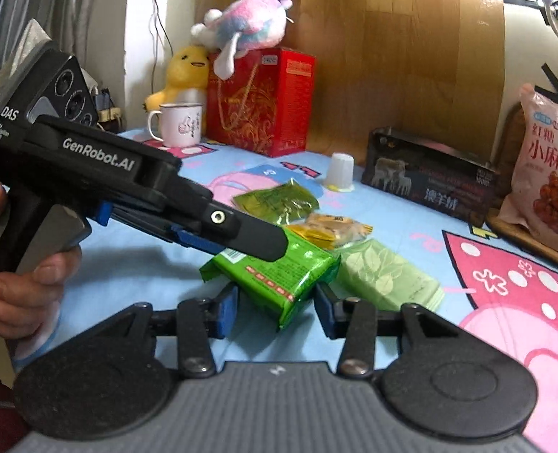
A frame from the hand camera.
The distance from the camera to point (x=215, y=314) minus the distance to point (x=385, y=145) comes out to -0.26 m.
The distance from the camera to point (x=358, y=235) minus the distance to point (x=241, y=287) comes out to 0.07 m.
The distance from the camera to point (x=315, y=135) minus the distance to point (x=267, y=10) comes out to 0.15 m.
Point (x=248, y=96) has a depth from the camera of 0.45 m.
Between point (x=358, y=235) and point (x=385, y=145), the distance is 0.20 m.
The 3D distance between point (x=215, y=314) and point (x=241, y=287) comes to 0.05 m.
